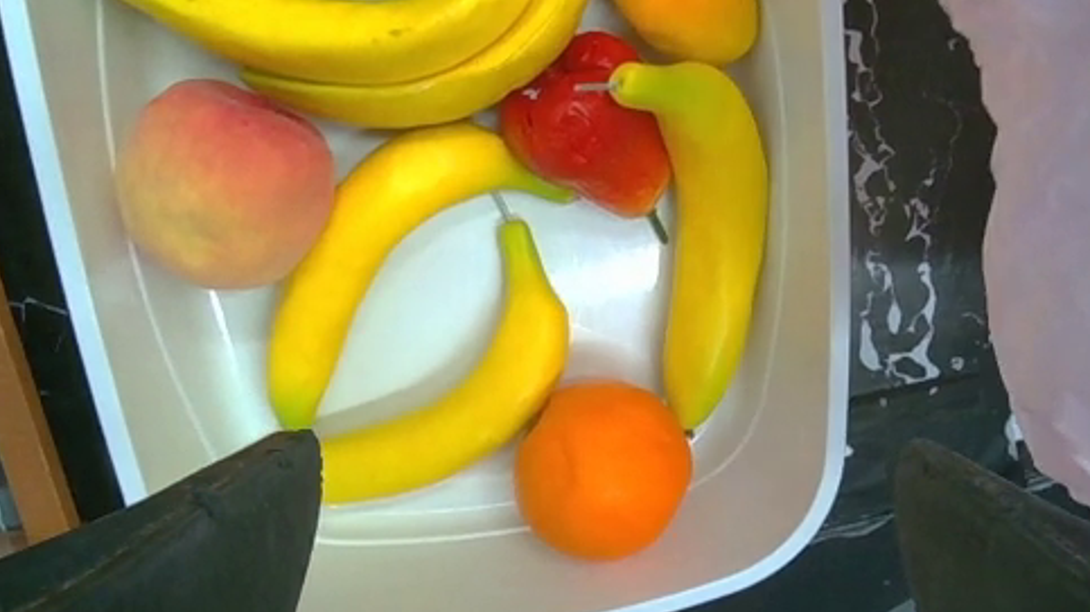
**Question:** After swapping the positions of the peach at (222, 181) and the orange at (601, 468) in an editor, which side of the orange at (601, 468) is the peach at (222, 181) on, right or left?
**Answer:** Right

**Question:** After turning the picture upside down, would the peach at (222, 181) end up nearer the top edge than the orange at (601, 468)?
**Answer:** No

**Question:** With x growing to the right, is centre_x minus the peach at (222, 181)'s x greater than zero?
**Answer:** Yes

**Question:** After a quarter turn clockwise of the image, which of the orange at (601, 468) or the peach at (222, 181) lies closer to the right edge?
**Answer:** The peach

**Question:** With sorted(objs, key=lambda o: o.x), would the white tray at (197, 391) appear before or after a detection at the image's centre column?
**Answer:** Before

